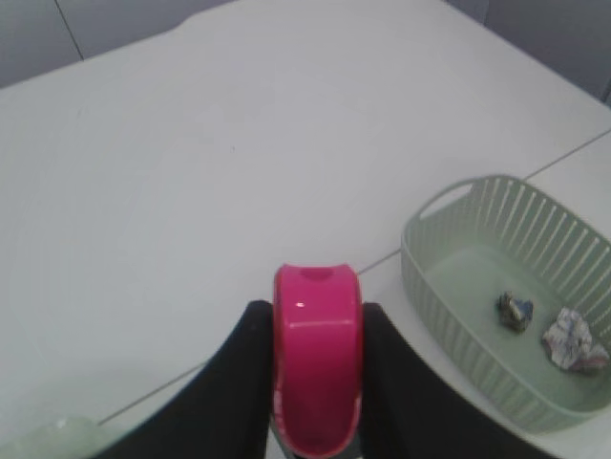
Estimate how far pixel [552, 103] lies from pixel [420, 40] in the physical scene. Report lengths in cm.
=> 23.4 cm
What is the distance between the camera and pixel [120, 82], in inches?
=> 29.5 in
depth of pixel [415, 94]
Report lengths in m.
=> 0.695 m
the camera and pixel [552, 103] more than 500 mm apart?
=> yes
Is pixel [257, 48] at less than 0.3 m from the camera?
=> no
